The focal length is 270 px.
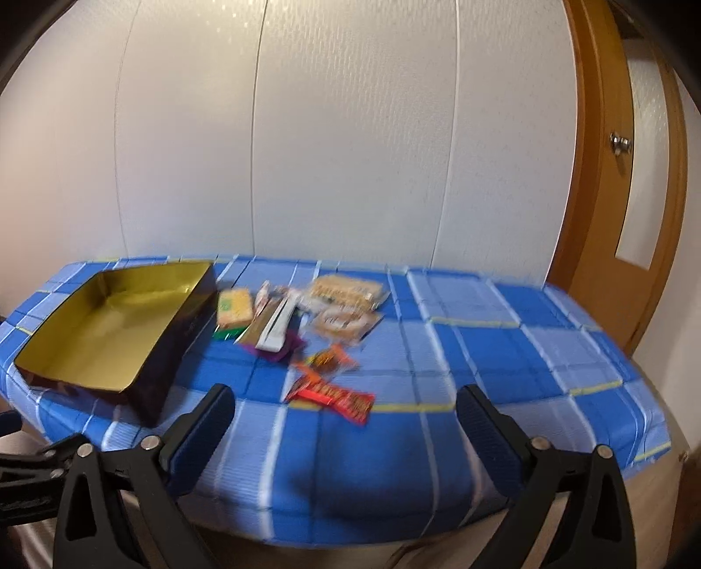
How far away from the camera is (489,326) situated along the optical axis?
372 mm

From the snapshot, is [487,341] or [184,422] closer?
[184,422]

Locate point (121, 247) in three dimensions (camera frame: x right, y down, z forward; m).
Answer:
(-0.605, -0.156, 0.530)

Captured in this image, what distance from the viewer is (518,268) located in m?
0.58

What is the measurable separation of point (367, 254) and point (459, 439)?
42.9 cm

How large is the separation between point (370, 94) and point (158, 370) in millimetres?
546

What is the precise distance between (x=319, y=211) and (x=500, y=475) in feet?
1.73

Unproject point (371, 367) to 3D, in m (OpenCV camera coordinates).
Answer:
(0.030, 0.068, 0.292)

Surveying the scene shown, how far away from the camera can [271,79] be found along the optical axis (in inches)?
14.49

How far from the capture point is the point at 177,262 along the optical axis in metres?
0.38

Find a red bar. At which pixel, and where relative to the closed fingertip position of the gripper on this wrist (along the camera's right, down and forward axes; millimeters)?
(337, 396), offset (-8, 46, 106)

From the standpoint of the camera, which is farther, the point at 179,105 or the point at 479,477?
the point at 179,105

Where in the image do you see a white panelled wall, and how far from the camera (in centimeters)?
(350, 154), 45.8 centimeters

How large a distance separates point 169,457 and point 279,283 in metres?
0.40

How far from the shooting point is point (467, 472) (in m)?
0.18

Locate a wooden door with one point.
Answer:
[622, 175]

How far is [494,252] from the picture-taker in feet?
1.84

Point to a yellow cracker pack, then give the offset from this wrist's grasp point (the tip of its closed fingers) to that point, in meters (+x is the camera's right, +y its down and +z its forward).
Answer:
(234, 308), offset (-0.150, -0.033, 0.214)

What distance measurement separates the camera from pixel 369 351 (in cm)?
31.4

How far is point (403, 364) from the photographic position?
29.6 cm

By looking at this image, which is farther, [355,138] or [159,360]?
[355,138]
